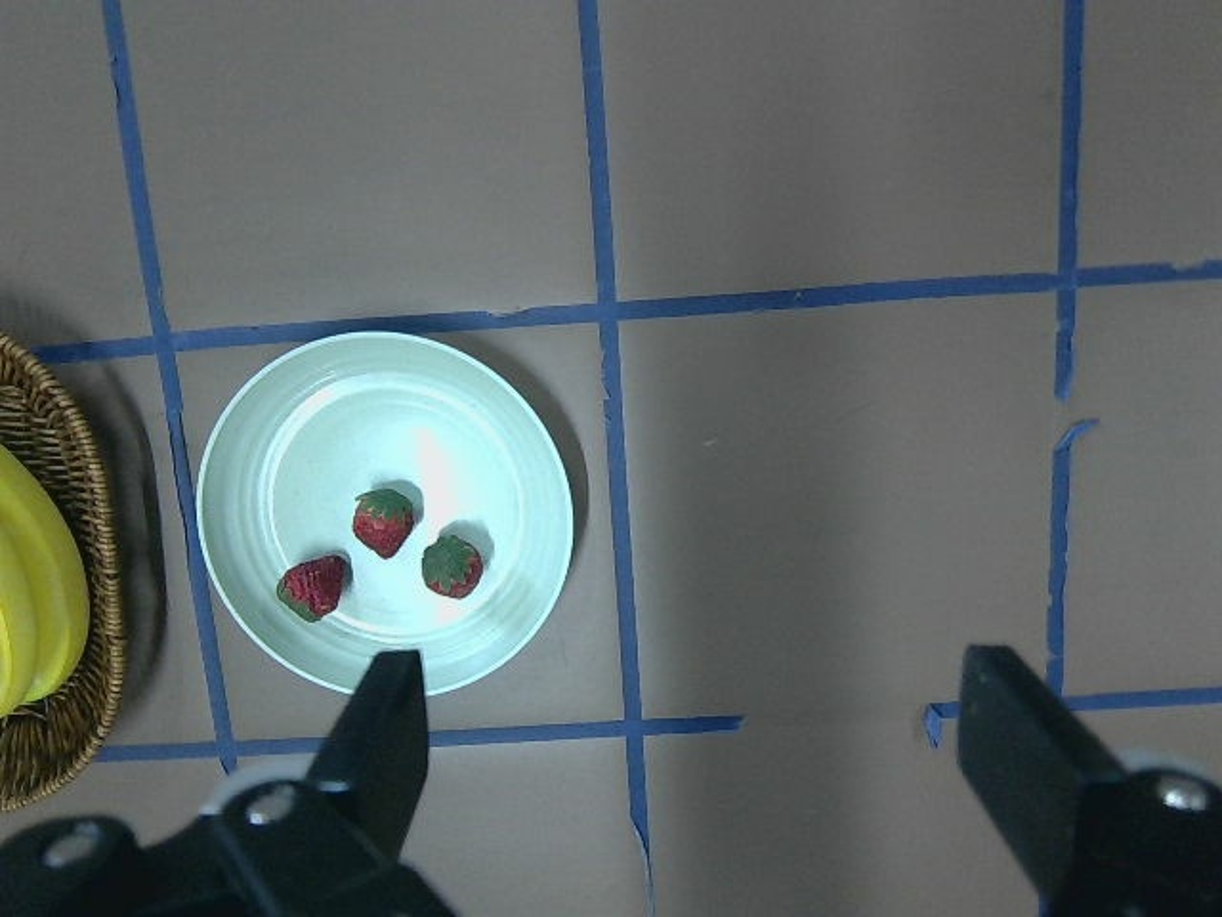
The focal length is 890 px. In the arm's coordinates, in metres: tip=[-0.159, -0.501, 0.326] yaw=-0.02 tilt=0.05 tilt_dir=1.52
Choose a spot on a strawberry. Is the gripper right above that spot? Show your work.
Strawberry: pixel (384, 516)
Going straight down, the gripper lands at: (661, 430)
Error right in the picture ≈ -0.143 m
Error up in the picture ≈ -0.038 m
Picture right, in the arm's axes = (cos(yaw), sin(yaw)) = (cos(-0.02), sin(-0.02)) = (1.000, -0.020)
Picture up, in the arm's axes = (-sin(yaw), cos(yaw)) = (0.020, 1.000)
Move = error right × picture right + error up × picture up = -0.143 × (1.000, -0.020) + (-0.038) × (0.020, 1.000) = (-0.144, -0.035) m
Target = tip + move = (-0.159, -0.501) + (-0.144, -0.035) = (-0.303, -0.536) m
Length of the move = √((-0.144)² + (-0.035)²) = 0.148 m
Lined up (within 0.02 m)? 0.148 ≥ 0.02, so no
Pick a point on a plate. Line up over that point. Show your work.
Plate: pixel (350, 415)
Going straight down, the gripper lands at: (661, 430)
Error right in the picture ≈ -0.168 m
Error up in the picture ≈ 0.011 m
Picture right, in the arm's axes = (cos(yaw), sin(yaw)) = (cos(-0.02), sin(-0.02)) = (1.000, -0.020)
Picture up, in the arm's axes = (-sin(yaw), cos(yaw)) = (0.020, 1.000)
Move = error right × picture right + error up × picture up = -0.168 × (1.000, -0.020) + 0.011 × (0.020, 1.000) = (-0.168, 0.014) m
Target = tip + move = (-0.159, -0.501) + (-0.168, 0.014) = (-0.327, -0.487) m
Length of the move = √((-0.168)² + 0.014²) = 0.169 m
Lined up to begin with (within 0.02 m)? 0.169 ≥ 0.02, so no
